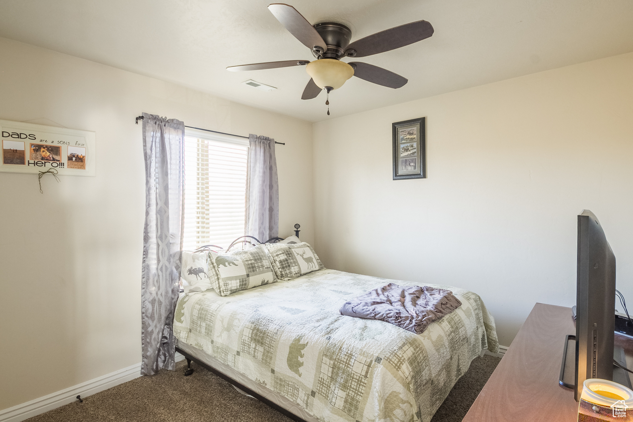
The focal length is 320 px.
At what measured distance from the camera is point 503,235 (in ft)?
10.0

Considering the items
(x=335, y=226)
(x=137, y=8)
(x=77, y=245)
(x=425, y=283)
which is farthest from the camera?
(x=335, y=226)

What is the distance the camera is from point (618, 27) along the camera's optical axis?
6.88 feet

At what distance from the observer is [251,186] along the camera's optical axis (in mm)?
3762

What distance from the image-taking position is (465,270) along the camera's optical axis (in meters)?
3.30

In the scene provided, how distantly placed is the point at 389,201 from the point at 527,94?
1.67 meters

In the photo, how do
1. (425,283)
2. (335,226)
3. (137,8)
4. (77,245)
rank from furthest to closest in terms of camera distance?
1. (335,226)
2. (425,283)
3. (77,245)
4. (137,8)

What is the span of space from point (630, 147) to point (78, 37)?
13.5 feet

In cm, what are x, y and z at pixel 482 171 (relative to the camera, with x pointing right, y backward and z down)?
(163, -317, -39)

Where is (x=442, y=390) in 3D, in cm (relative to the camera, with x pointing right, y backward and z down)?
(75, -193, 107)

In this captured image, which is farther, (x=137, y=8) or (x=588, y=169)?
(x=588, y=169)

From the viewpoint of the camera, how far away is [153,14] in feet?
6.31

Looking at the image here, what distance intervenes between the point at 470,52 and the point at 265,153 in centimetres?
232

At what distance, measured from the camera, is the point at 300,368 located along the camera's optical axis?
1.89 metres

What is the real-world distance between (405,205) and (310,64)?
2219mm

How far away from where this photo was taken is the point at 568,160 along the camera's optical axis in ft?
8.95

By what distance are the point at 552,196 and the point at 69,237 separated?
399cm

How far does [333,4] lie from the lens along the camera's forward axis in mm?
1821

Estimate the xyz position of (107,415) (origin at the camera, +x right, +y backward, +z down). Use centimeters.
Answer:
(-149, -230, 145)

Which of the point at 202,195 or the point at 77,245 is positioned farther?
the point at 202,195

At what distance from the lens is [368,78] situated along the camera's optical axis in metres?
2.28

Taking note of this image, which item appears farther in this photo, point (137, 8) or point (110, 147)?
point (110, 147)

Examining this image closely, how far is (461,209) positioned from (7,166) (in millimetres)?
3789
